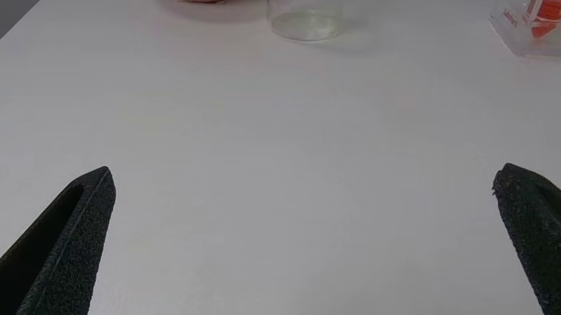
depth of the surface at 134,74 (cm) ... 41.4
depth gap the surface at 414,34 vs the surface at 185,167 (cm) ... 17.4
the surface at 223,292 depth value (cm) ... 24.7
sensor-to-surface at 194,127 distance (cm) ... 36.0
